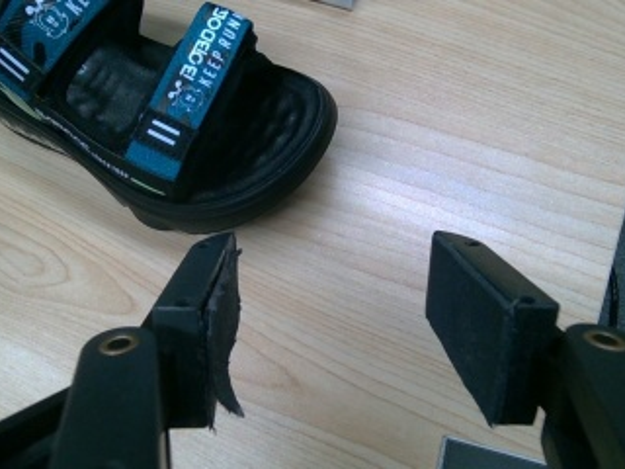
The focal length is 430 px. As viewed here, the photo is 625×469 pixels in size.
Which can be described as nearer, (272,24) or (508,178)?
(508,178)

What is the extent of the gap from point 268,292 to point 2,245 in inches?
5.24

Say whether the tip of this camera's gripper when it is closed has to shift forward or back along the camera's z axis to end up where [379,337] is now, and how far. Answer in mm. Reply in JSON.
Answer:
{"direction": "forward", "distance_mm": 64}

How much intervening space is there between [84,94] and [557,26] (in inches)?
9.08

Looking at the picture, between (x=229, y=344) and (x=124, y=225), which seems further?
(x=124, y=225)

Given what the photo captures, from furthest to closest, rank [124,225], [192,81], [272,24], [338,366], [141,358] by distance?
[272,24] → [124,225] → [338,366] → [192,81] → [141,358]

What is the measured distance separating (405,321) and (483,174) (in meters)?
0.076

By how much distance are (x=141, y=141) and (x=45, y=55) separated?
0.131 feet

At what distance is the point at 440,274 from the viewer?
9.9cm

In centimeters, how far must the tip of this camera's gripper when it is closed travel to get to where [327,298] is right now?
7.3

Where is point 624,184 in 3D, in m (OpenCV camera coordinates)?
(0.136, -0.022, 0.189)

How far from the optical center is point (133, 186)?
168mm

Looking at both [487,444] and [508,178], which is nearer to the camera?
[487,444]

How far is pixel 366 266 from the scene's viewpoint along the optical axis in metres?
0.186

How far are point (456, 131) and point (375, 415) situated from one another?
0.131 metres

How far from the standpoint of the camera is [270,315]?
18.2 cm

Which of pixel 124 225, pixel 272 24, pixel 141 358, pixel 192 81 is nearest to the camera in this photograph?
pixel 141 358

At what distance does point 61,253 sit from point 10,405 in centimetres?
6.9

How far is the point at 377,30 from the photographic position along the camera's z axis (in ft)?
0.724

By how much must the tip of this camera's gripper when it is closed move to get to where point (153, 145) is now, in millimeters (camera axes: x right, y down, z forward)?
(-61, -37, 33)

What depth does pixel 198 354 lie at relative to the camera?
7.0 centimetres

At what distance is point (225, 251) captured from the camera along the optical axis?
0.305 feet

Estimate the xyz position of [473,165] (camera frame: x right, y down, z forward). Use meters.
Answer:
(0.073, -0.032, 0.196)

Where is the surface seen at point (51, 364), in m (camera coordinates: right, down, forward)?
(-0.114, 0.057, 0.181)

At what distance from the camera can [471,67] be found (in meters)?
0.211

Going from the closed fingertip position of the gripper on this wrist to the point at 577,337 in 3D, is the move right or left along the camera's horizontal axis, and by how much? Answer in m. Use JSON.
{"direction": "right", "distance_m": 0.038}

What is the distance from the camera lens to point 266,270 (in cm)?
18.8
